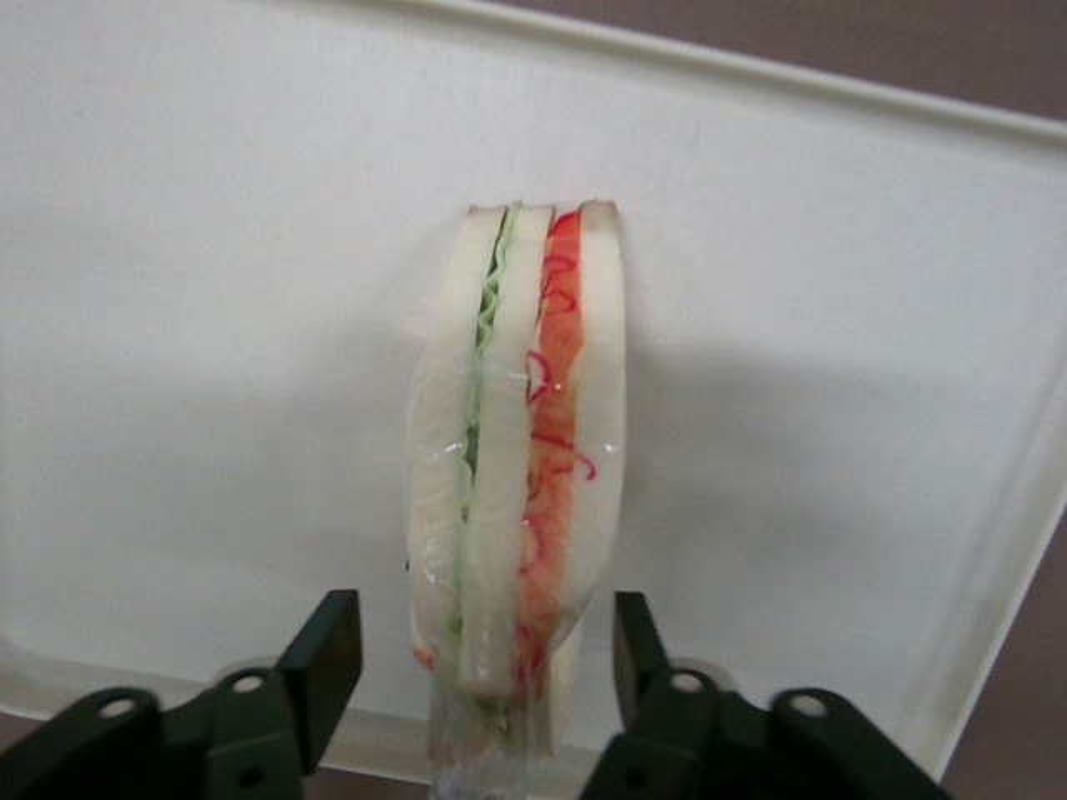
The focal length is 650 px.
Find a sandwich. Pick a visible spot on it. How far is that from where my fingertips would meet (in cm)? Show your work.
Where the fingertips would meet: pixel (490, 615), depth ≈ 16.3 cm
Sandwich: pixel (517, 450), depth ≈ 15.0 cm
Ahead = object depth - fingertip depth = 15.0 - 16.3 = -1.3 cm
Right of the fingertips ≈ 0.7 cm
Down from the fingertips ≈ -4.3 cm
Distance = √(ahead² + right² + down²) = √((-1.3)² + 0.7² + (-4.3)²) = 4.5 cm
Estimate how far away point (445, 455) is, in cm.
15.0
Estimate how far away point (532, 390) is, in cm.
15.6
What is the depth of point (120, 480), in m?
0.229
